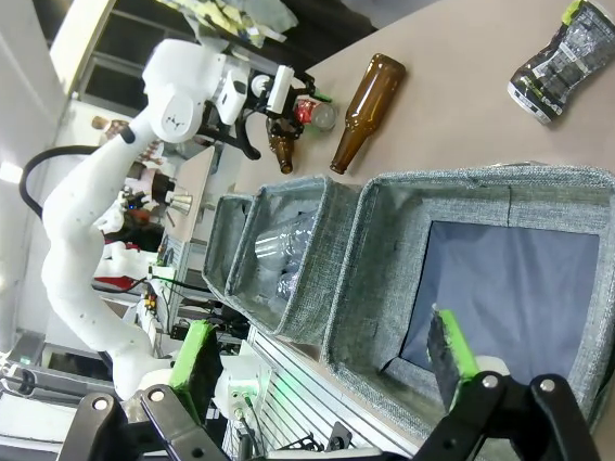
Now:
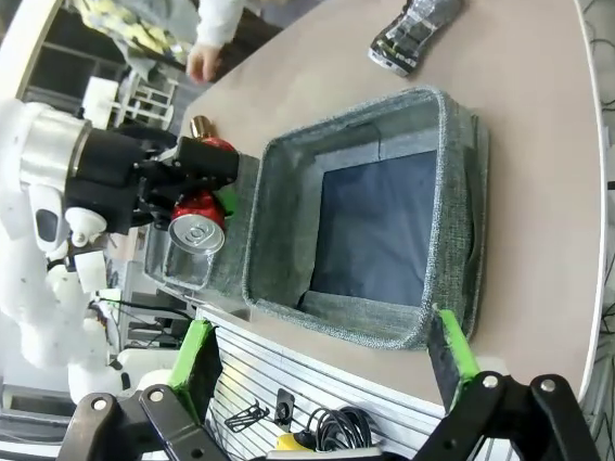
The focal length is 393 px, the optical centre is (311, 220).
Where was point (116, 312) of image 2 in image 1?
[168, 292]
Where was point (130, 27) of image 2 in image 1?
[203, 5]
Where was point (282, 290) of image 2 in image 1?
[366, 350]
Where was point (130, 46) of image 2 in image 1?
[202, 23]
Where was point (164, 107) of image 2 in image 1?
hidden
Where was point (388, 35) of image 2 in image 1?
[536, 72]
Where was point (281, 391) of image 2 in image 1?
[338, 424]
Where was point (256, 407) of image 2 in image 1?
[310, 439]
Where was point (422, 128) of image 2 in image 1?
[567, 201]
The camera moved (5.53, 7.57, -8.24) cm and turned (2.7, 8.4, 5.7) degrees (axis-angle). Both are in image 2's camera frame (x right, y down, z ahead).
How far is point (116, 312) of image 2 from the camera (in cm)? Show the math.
In image 1: (168, 292)
Lens distortion: too large to triangulate
Depth by eye ~ 215.8 cm
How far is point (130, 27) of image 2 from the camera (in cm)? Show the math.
In image 1: (203, 5)
Lens distortion: too large to triangulate
Depth by eye ~ 129.4 cm
